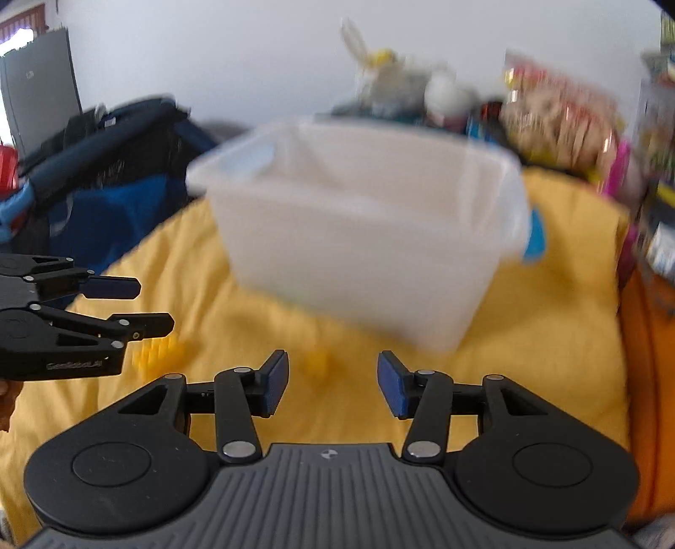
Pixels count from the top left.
1. Locate the bin and estimate the distance from the camera (centimeters). If something is missing from the image, reply skip.
(358, 236), 20 cm
2. distance from camera to the surface at (284, 289)? No need to be exact.
28 cm.
